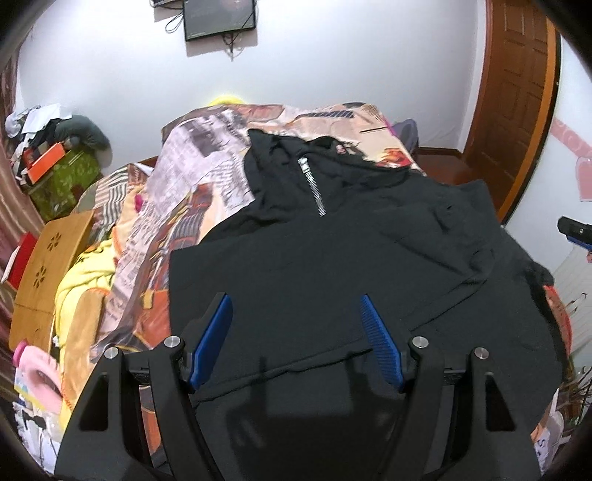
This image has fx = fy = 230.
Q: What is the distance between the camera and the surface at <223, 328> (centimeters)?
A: ~9.7 centimeters
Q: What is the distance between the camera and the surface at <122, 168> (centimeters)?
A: ~71.5 centimeters
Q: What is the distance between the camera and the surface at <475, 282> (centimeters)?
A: ~19.7 centimeters
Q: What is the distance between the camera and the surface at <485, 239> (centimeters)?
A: ~24.1 centimeters
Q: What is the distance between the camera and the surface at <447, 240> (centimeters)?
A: ~25.5 centimeters
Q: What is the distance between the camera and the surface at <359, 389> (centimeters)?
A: ~16.3 centimeters
